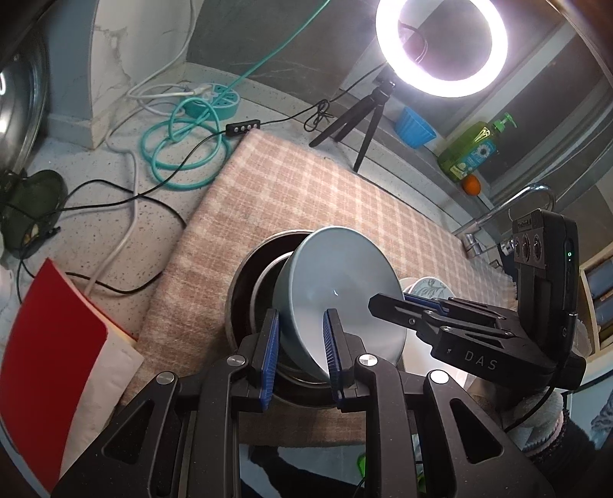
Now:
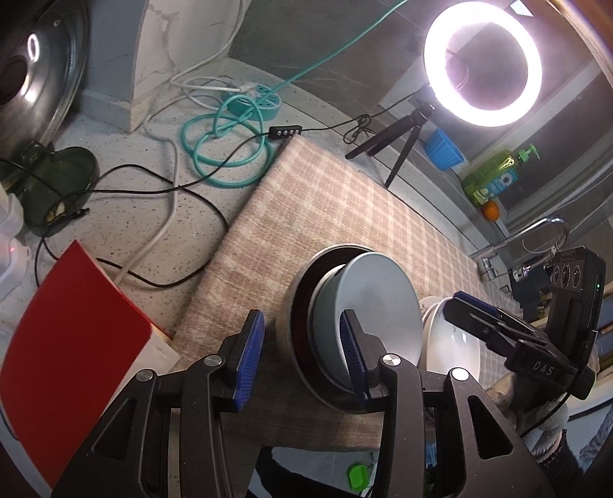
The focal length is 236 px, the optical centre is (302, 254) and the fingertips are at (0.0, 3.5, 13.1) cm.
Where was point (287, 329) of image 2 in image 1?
[229, 323]
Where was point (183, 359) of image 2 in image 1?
[147, 360]
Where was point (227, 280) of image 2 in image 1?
[183, 280]
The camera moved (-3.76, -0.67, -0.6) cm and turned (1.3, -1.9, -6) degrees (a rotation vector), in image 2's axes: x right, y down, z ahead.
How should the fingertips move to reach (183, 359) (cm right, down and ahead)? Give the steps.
In image 1: (147, 360)
Lens distortion: too large to triangulate
Estimated depth ≈ 16.3 cm
Right of the camera ≈ -9.8 cm
Down from the camera ≈ 8.6 cm
From the fingertips = (right, down, depth) − fingertips = (-9.8, 8.6, 16.3) − (0.0, 3.5, 13.1) = (-9.8, 5.1, 3.2) cm
If I closed now, would that point be between the fingertips? no
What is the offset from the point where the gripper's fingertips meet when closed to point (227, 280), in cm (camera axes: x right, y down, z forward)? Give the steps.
In image 1: (183, 280)
Lens distortion: too large to triangulate
Estimated depth ≈ 21.1 cm
Right of the camera ≈ -7.0 cm
Down from the camera ≈ 2.4 cm
From the fingertips = (right, down, depth) − fingertips = (-7.0, 2.4, 21.1) − (0.0, 3.5, 13.1) = (-7.0, -1.1, 8.0) cm
If I closed now, would that point be between the fingertips? no
